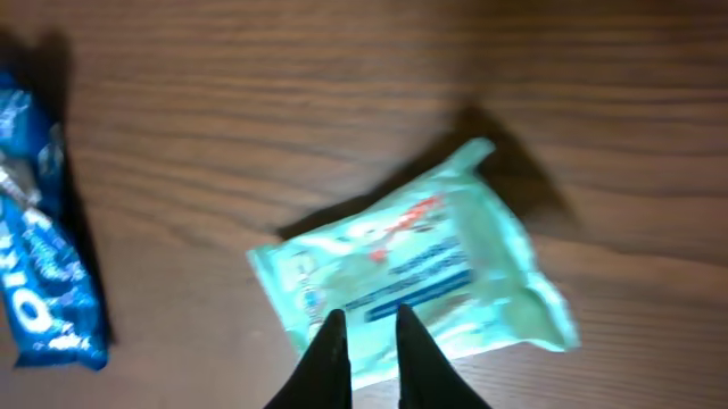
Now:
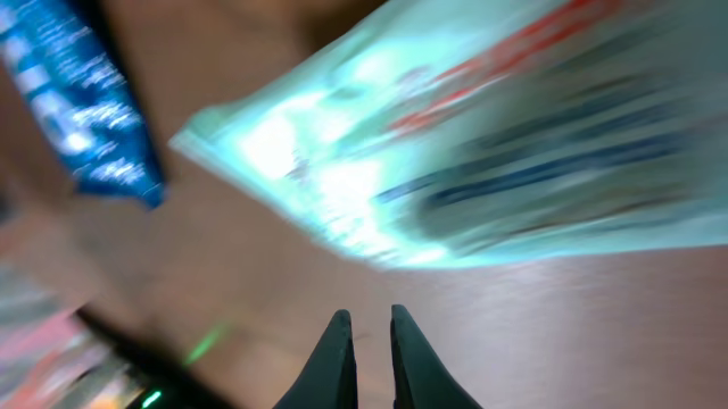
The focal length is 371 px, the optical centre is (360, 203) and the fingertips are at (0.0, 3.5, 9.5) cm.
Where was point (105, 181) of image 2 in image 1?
[64, 349]
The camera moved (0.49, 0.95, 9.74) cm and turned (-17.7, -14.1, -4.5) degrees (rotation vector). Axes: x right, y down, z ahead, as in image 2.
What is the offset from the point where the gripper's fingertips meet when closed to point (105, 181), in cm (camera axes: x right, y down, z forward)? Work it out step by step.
Match in image 1: (64, 349)
Lens distortion: small
Corrected for the turn = (64, 349) rotated by (17.7, 14.1, 4.5) degrees = (198, 201)
Disparity in x = 198 - 105 = 93 px
Pixels from centre = 198 - 360 = -162 px
Depth = (focal length · move right - pixels from centre · move ahead) / disparity = (371 · 0.49 - (-162) · 9.74) / 93 = (181.79 - (-1577.88)) / 93 = 1759.67 / 93 = 18.9 cm
Right of the camera ≈ -13.2 cm
Down from the camera ≈ -1.1 cm
From the fingertips = (right, down, depth) - fingertips = (-13.2, -1.1, 18.9) - (0.0, 3.5, 9.5) = (-13.2, -4.6, 9.4) cm
Would closing now pinch that exact spot? no
